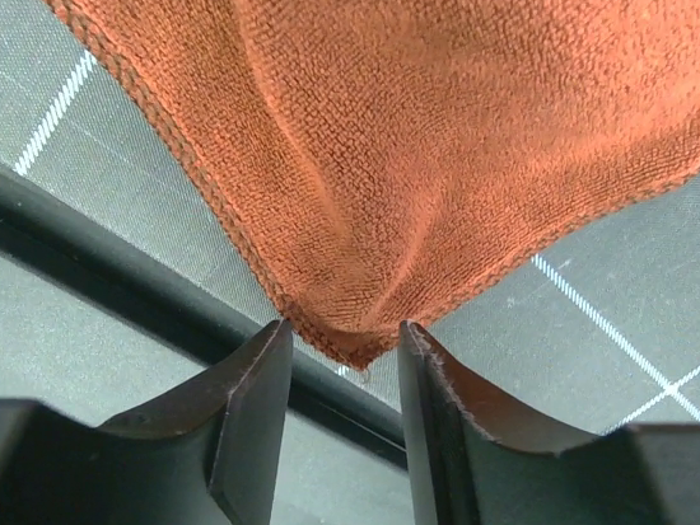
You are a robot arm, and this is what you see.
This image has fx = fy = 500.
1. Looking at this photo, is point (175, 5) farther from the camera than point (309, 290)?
no
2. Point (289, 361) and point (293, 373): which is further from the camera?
For point (289, 361) versus point (293, 373), the deeper object is point (293, 373).
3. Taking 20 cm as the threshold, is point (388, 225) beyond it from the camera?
no
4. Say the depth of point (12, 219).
Looking through the camera, point (12, 219) is about 13.4 cm away.
